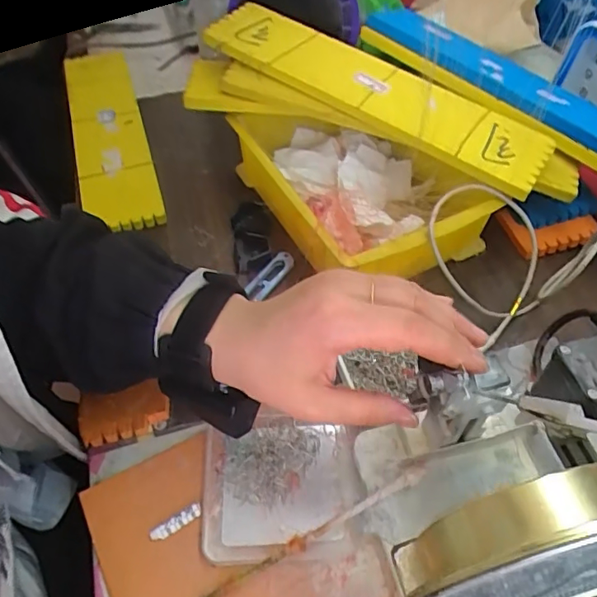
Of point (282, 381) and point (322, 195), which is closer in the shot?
point (282, 381)

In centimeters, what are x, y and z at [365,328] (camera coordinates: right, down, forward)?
(3.4, 1.5, 26.6)

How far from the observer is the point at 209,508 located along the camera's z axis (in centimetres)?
36.9

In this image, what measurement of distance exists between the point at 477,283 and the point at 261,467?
276 mm

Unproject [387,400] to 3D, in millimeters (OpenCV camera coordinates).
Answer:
(48, 55, 284)

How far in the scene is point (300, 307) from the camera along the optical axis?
0.281 metres

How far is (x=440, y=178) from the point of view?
510 millimetres

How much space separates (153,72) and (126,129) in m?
0.142

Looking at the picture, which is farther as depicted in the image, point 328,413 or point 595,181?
point 595,181

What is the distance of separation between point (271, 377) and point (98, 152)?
16.20 inches

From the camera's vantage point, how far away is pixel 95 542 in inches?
14.01

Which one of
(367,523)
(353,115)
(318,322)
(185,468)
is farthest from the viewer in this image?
(353,115)

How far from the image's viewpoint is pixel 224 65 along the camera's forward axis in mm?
532

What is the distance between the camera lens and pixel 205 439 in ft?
1.306

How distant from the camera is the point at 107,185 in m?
0.574

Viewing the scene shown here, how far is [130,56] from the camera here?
2.361ft

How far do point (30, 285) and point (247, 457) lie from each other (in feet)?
0.627

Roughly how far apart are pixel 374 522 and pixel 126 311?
0.209 m

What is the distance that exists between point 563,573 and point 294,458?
0.783ft

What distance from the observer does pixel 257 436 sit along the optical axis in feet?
1.304

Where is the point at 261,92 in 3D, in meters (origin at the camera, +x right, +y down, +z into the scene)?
(-0.035, -0.198, 0.505)

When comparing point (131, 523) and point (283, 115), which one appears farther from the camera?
point (283, 115)

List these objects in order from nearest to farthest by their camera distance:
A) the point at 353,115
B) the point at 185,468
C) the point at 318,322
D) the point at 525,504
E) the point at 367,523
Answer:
the point at 525,504
the point at 318,322
the point at 367,523
the point at 185,468
the point at 353,115
